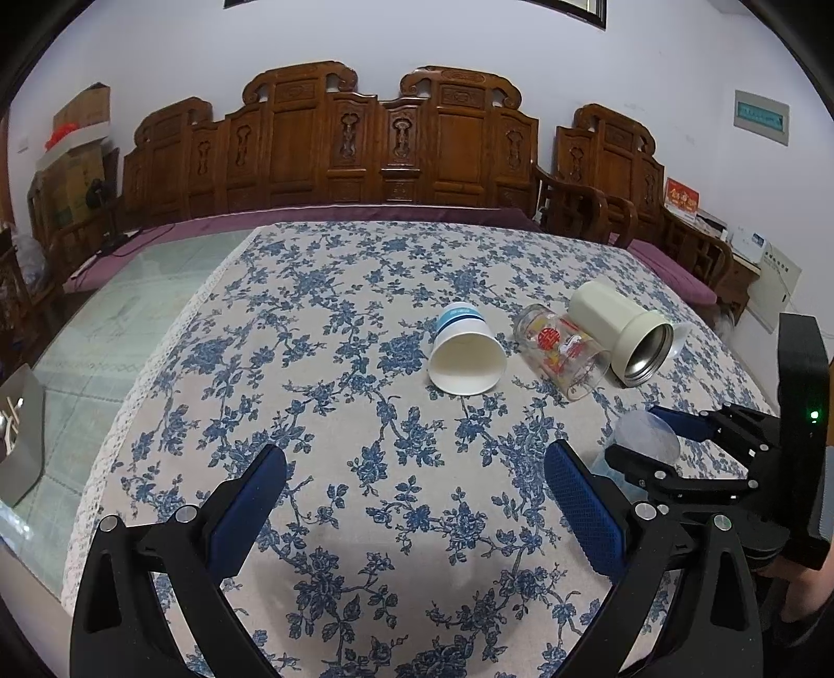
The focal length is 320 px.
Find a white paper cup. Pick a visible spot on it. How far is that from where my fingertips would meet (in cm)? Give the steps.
Where the fingertips would meet: pixel (415, 437), depth ≈ 13.1 cm
White paper cup: pixel (467, 361), depth ≈ 29.0 cm
Forward = object depth - fingertip depth = 29.0 - 13.1 = 15.9 cm
Right of the fingertips ≈ 4.7 cm
Down from the fingertips ≈ -2.9 cm
Distance = sqrt(forward^2 + right^2 + down^2) = sqrt(15.9^2 + 4.7^2 + (-2.9)^2) = 16.8 cm
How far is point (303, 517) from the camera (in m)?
0.201
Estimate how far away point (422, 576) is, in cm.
17.7
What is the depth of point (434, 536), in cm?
19.9
